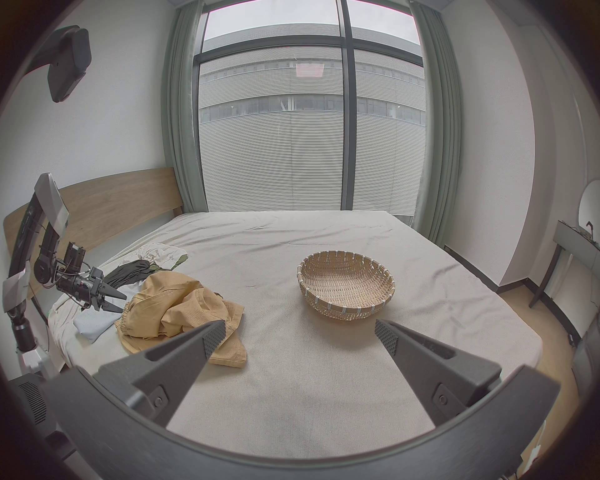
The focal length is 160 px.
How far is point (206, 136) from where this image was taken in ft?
4.111

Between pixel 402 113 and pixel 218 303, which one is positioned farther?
pixel 402 113

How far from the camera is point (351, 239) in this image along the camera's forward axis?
0.822 m

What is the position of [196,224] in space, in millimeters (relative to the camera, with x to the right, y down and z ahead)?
(-772, -123, 1085)

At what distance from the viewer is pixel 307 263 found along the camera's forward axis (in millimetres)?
509

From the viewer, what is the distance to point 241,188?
56.90 inches

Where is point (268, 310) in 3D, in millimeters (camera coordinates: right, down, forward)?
(-84, 188, 412)

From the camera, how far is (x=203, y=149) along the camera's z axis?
129.8cm

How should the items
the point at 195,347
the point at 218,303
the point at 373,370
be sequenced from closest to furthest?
the point at 195,347
the point at 373,370
the point at 218,303

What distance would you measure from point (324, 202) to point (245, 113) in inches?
43.53

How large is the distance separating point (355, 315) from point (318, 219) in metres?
0.868

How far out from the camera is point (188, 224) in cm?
109.8

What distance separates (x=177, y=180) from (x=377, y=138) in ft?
6.116

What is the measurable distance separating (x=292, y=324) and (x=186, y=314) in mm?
243

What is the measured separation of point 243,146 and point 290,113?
0.503m

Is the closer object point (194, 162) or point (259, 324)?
point (259, 324)

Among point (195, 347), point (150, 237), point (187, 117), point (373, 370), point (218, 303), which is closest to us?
point (195, 347)

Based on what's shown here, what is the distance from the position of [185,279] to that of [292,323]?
30.2 cm

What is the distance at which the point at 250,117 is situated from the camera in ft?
3.929

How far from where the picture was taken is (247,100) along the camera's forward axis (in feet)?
3.715

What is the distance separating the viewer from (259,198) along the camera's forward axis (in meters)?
1.481

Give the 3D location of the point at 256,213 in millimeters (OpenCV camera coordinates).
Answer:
(-365, -226, 1324)

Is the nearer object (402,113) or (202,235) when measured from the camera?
(202,235)
